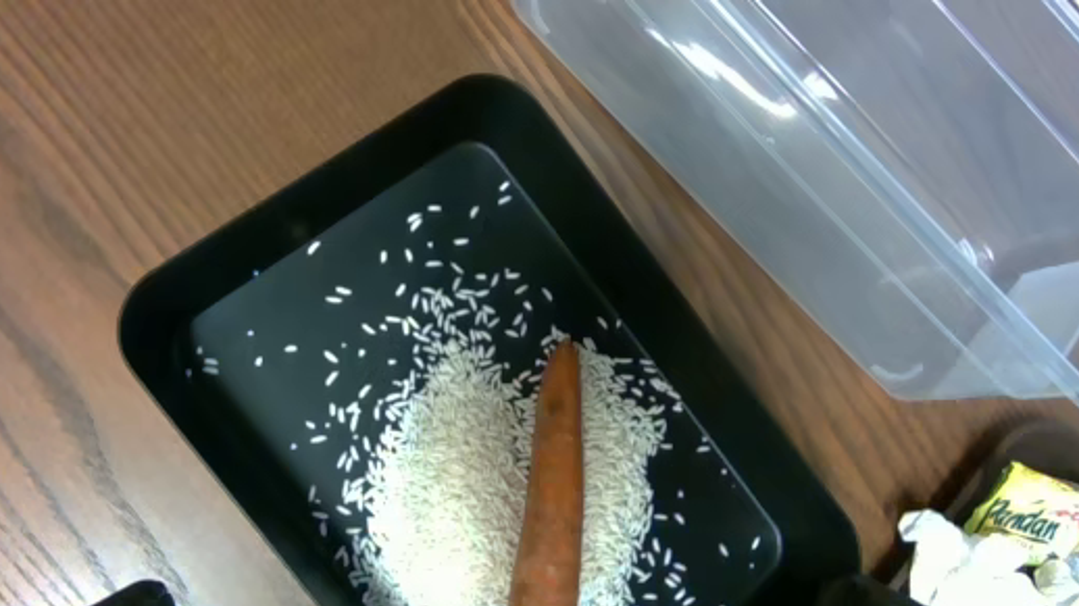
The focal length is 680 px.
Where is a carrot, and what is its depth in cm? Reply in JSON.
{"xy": [546, 569], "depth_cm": 26.4}
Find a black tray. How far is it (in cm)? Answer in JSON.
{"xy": [478, 138], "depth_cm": 30.4}
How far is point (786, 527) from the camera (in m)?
0.314
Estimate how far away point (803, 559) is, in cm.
31.0
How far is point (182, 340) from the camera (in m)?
0.268
